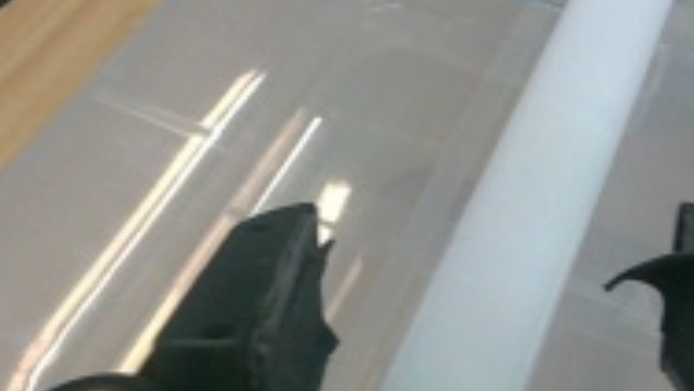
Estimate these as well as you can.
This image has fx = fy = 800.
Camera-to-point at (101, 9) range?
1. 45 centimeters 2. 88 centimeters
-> 1.
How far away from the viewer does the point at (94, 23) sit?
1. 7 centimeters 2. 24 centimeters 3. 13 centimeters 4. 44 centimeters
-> 4.
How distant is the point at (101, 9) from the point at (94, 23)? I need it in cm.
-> 1 centimeter
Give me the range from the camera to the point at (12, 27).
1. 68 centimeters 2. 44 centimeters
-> 2.
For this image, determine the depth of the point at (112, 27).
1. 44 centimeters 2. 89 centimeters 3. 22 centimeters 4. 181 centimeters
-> 1.
